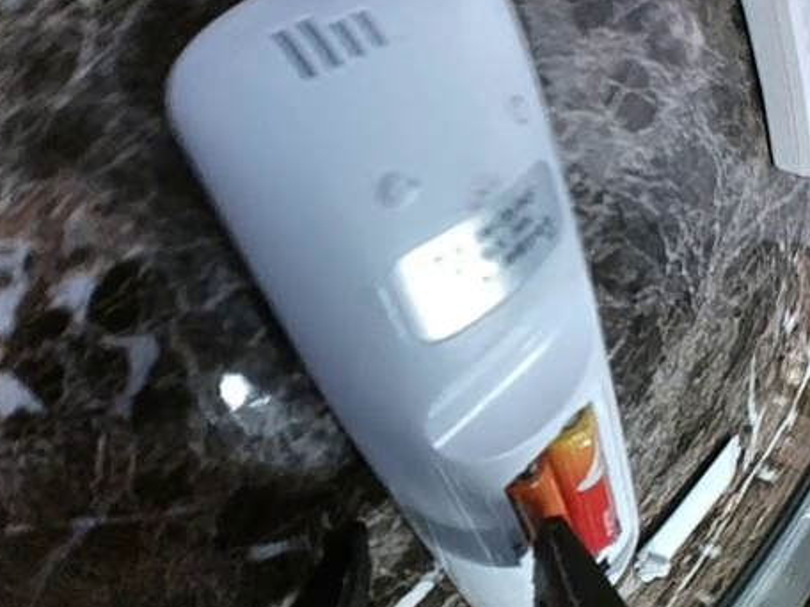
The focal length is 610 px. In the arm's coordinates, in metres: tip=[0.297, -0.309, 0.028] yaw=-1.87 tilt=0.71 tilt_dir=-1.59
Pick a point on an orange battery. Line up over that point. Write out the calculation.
Orange battery: pixel (533, 494)
Spot straight below the gripper: (456, 545)
Error right in the picture ~ 0.010 m
Error up in the picture ~ 0.011 m
Picture right, in the arm's axes = (cos(yaw), sin(yaw)) = (cos(-1.87), sin(-1.87)) = (-0.295, -0.956)
Picture up, in the arm's axes = (-sin(yaw), cos(yaw)) = (0.956, -0.295)
Move = error right * picture right + error up * picture up = 0.010 * (-0.295, -0.956) + 0.011 * (0.956, -0.295) = (0.008, -0.013) m
Goal = tip + move = (0.297, -0.309) + (0.008, -0.013) = (0.305, -0.322) m
Distance to move = sqrt(0.008**2 + (-0.013)**2) = 0.015 m
Already lined up (within 0.02 m)? 0.015 < 0.02, so yes
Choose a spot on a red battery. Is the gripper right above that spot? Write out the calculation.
Red battery: pixel (576, 460)
Spot straight below the gripper: (456, 545)
Error right in the picture ~ 0.019 m
Error up in the picture ~ 0.013 m
Picture right, in the arm's axes = (cos(yaw), sin(yaw)) = (cos(-1.87), sin(-1.87)) = (-0.295, -0.956)
Picture up, in the arm's axes = (-sin(yaw), cos(yaw)) = (0.956, -0.295)
Move = error right * picture right + error up * picture up = 0.019 * (-0.295, -0.956) + 0.013 * (0.956, -0.295) = (0.007, -0.022) m
Goal = tip + move = (0.297, -0.309) + (0.007, -0.022) = (0.304, -0.331) m
Distance to move = sqrt(0.007**2 + (-0.022)**2) = 0.023 m
Lined up (within 0.02 m)? 0.023 >= 0.02, so no
